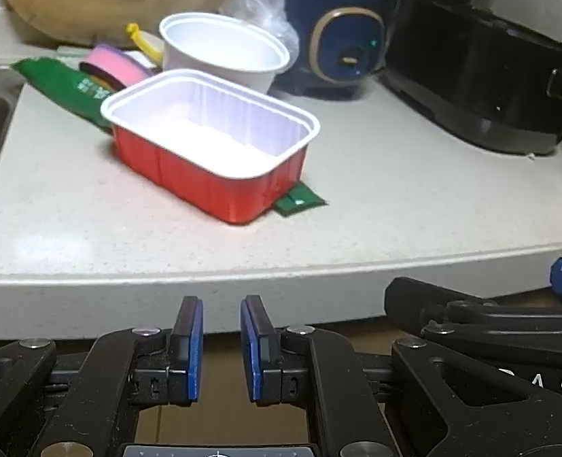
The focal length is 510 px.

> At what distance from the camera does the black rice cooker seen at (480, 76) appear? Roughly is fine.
63 centimeters.
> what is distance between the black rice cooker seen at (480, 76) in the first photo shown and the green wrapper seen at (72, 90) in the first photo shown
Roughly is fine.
52 centimeters.
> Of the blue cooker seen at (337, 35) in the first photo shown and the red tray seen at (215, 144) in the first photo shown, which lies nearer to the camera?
The red tray.
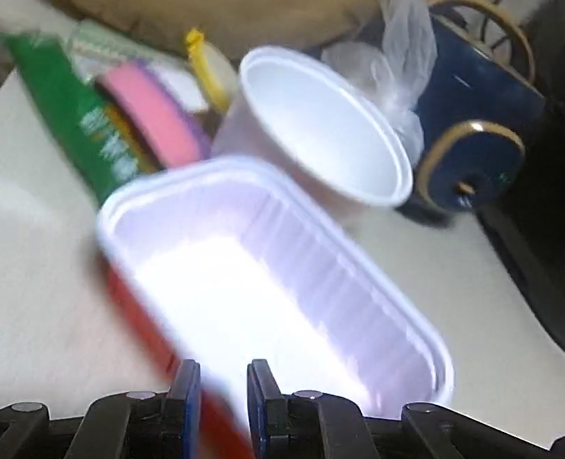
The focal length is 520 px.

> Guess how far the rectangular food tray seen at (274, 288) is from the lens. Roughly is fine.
32 centimeters.
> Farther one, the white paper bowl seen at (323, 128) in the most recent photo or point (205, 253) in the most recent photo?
The white paper bowl seen at (323, 128) in the most recent photo.
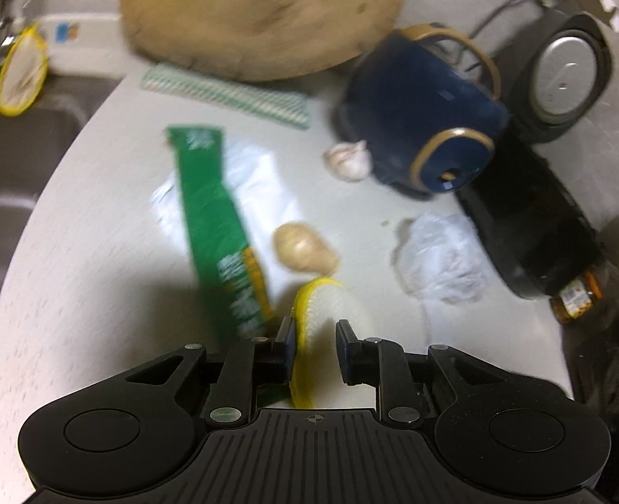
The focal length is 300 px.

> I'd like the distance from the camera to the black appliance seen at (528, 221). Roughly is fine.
36 centimeters.
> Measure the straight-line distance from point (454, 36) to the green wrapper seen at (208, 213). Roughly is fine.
35 centimeters.
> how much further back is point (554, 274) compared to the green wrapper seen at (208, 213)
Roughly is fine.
16 centimeters.
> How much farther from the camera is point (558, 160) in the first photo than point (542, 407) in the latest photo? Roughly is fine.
67 centimeters.
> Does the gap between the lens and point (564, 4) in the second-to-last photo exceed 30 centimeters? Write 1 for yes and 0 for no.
1
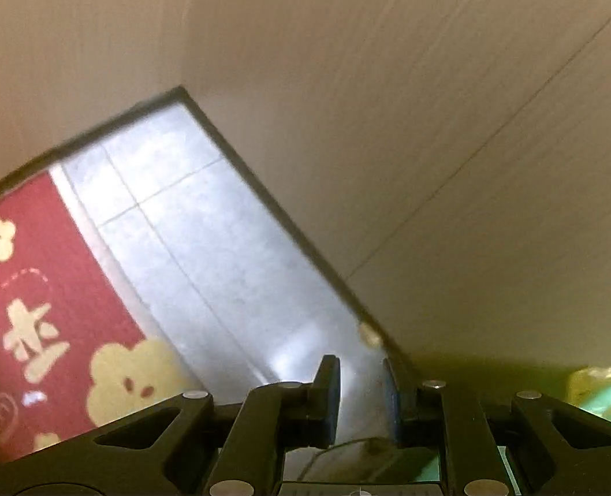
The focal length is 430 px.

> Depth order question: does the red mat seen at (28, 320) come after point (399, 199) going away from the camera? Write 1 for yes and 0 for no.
1
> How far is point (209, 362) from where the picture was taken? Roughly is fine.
68 centimeters.
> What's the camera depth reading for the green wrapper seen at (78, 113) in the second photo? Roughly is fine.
32 centimeters.
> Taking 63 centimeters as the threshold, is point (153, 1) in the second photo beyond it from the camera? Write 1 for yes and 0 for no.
0
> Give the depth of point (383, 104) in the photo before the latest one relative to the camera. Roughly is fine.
32 centimeters.
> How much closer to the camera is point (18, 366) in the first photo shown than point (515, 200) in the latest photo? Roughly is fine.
33 centimeters.
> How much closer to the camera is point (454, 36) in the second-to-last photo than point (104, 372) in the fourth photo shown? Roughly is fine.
37 centimeters.
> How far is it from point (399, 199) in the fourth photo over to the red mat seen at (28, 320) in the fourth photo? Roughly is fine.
64 centimeters.
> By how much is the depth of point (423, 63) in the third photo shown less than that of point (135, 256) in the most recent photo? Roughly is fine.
45 centimeters.
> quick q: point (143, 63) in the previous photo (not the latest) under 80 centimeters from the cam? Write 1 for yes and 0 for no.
1
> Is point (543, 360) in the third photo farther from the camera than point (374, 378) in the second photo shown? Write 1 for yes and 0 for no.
1
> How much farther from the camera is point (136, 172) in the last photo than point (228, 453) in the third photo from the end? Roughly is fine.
56 centimeters.
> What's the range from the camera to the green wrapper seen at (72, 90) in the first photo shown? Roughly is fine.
50 centimeters.
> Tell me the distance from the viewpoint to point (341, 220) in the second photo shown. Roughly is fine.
35 centimeters.
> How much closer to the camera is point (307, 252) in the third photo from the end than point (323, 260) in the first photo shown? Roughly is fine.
9 centimeters.
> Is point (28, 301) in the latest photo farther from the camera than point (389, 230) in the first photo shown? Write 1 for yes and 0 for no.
1
